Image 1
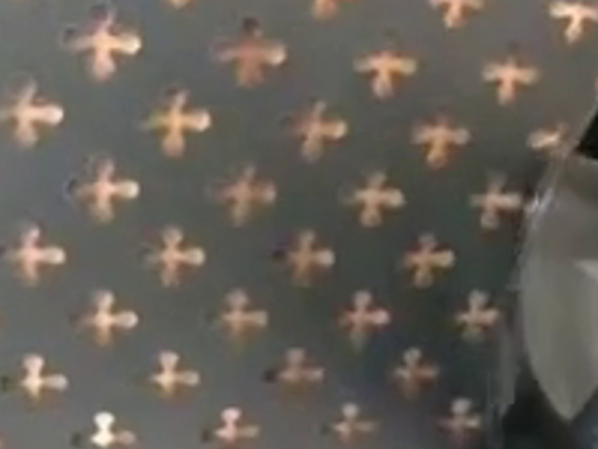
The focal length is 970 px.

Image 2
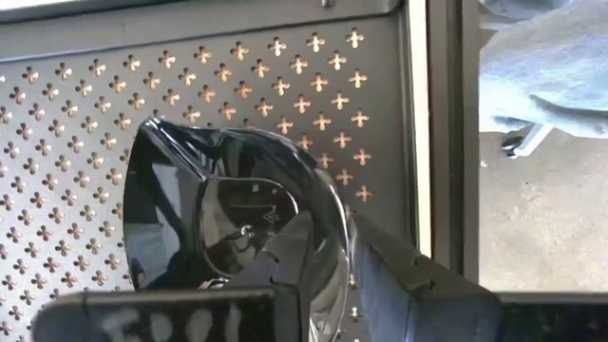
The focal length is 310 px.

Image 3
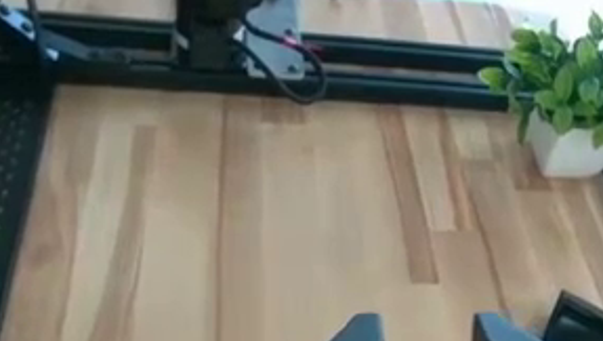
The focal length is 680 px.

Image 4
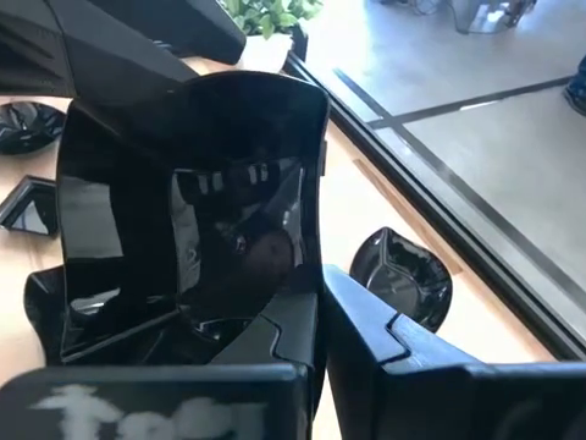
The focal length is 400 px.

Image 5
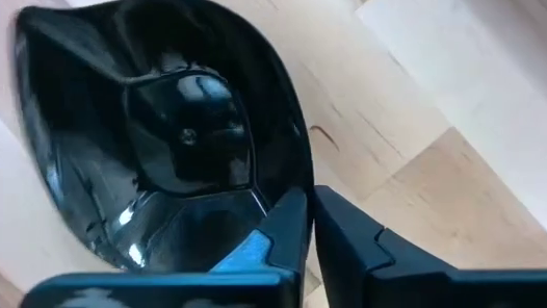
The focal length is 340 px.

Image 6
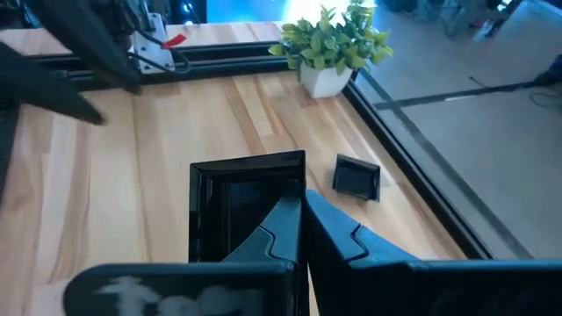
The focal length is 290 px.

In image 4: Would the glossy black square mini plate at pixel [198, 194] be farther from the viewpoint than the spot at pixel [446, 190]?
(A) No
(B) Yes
(A) No
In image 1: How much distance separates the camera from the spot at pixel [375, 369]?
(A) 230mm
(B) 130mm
(B) 130mm
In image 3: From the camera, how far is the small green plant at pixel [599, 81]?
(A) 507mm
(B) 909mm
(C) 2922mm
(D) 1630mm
(A) 507mm
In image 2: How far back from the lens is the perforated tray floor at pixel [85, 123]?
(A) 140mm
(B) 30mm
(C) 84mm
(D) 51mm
(A) 140mm
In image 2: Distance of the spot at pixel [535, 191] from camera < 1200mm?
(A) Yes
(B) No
(A) Yes
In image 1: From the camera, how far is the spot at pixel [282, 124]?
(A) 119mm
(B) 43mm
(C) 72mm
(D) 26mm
(A) 119mm
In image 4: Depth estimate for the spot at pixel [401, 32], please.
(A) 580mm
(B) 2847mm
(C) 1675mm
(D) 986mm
(B) 2847mm
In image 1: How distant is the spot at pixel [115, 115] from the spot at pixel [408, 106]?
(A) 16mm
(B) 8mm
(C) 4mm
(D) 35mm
(D) 35mm
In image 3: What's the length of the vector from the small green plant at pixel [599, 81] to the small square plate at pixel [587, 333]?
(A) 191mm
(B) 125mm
(A) 191mm
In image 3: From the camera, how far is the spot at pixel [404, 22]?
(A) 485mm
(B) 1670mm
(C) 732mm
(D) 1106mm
(C) 732mm
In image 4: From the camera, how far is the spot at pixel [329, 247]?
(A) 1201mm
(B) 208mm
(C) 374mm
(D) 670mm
(C) 374mm
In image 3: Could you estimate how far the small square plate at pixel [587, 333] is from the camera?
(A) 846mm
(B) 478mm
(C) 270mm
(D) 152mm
(B) 478mm
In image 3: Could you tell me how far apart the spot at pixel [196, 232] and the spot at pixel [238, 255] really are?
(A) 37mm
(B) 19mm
(A) 37mm
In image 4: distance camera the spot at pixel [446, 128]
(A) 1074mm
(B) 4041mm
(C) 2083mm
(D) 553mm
(C) 2083mm
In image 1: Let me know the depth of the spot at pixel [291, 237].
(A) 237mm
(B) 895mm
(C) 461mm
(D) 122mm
(D) 122mm
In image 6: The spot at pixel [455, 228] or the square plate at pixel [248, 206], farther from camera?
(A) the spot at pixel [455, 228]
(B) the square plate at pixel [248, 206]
(A) the spot at pixel [455, 228]
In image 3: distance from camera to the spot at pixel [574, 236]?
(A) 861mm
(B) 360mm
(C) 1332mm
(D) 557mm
(D) 557mm
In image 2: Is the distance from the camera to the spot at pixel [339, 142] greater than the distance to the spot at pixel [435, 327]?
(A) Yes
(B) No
(A) Yes
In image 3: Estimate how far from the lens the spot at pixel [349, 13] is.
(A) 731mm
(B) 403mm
(A) 731mm
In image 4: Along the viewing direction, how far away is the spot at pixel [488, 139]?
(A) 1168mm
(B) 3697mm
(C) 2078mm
(C) 2078mm
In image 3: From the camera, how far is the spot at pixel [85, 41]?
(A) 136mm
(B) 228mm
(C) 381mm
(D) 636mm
(D) 636mm
